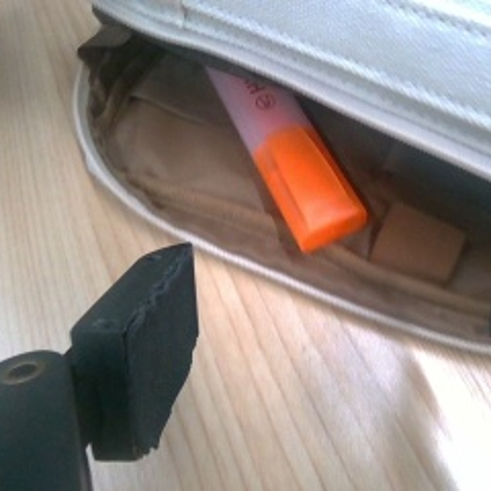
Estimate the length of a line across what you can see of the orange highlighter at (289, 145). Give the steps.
Physical span: about 2.4 cm
Opposite edges: (255, 165), (316, 131)
Span in the image = sqrt((316 - 255)^2 + (165 - 131)^2) = 70 px
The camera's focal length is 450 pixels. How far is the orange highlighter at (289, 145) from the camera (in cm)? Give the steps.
Depth = focal length * physical span / span in the image = 450 * 2.4 / 70 = 15.4 cm
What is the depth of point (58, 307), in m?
0.150
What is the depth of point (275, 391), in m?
0.137
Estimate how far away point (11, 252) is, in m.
0.159
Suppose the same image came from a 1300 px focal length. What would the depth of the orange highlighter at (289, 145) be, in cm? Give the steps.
Depth = focal length * physical span / span in the image = 1300 * 2.4 / 70 = 44.6 cm
